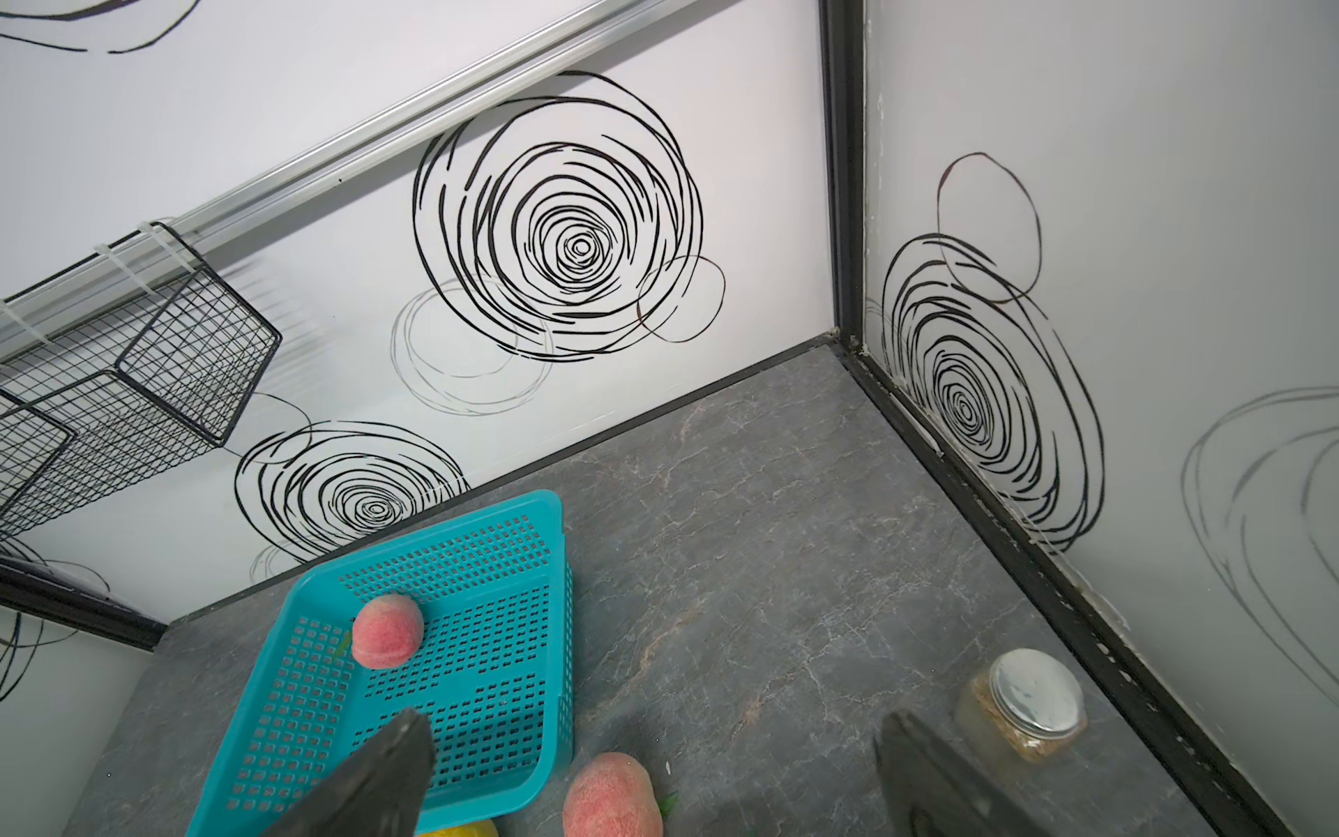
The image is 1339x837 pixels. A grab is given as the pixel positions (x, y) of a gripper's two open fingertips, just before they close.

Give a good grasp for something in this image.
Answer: [[966, 654], [1088, 762]]

